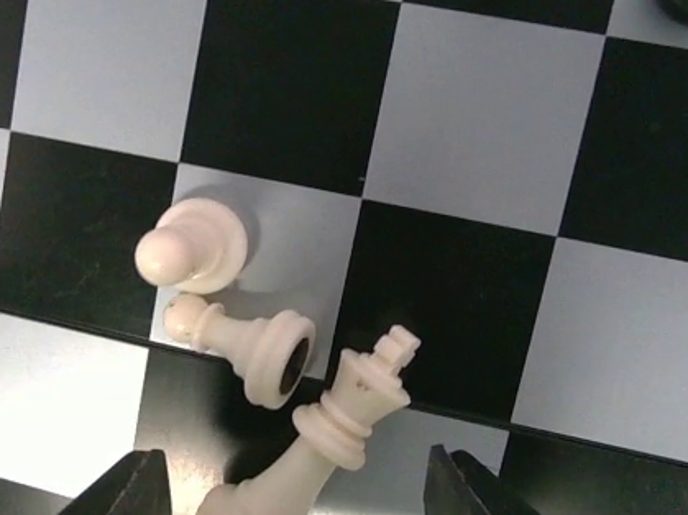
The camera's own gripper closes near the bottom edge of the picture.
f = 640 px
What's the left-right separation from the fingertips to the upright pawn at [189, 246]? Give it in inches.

0.6 left

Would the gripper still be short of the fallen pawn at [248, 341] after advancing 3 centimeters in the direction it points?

no

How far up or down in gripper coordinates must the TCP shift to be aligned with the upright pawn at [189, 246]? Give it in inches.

1.4 up

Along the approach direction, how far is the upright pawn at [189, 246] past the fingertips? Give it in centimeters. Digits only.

1.0

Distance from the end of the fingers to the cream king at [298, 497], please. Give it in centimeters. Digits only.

0.6

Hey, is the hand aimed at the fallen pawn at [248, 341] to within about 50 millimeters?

yes

